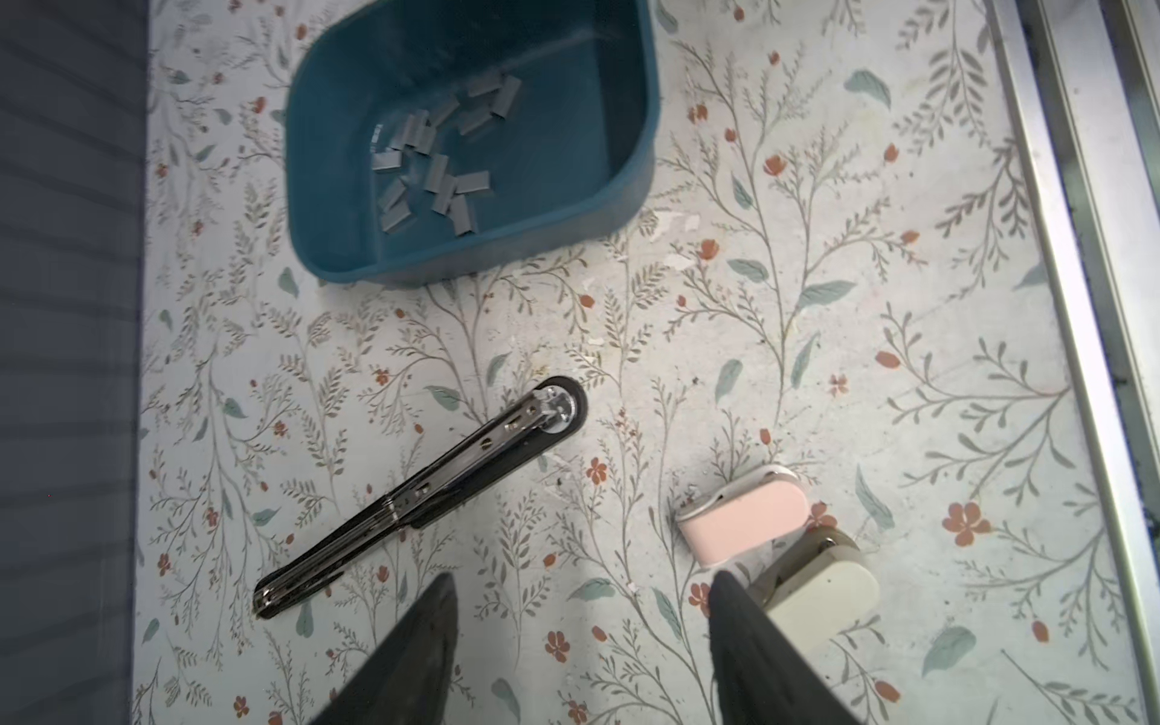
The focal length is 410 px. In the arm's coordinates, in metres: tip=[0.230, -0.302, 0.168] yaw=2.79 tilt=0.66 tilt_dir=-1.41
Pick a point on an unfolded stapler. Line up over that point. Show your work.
Unfolded stapler: at (426, 496)
Where the gripper would land: (672, 481)
Error right in the image ≈ -0.152 m
Error up in the image ≈ -0.011 m
Image right, in the arm's axes = (cos(yaw), sin(yaw)) = (cos(2.79), sin(2.79)) = (-0.939, 0.344)
Image up, in the arm's axes = (-sin(yaw), cos(yaw)) = (-0.344, -0.939)
Move = error right × image right + error up × image up = -0.152 × (-0.939, 0.344) + (-0.011) × (-0.344, -0.939) = (0.147, -0.042) m
Target = tip + move = (0.230, -0.302) + (0.147, -0.042) = (0.377, -0.344) m
Distance to move = √(0.147² + (-0.042)²) = 0.153 m
Lined up already (within 0.02 m)? 0.153 ≥ 0.02, so no
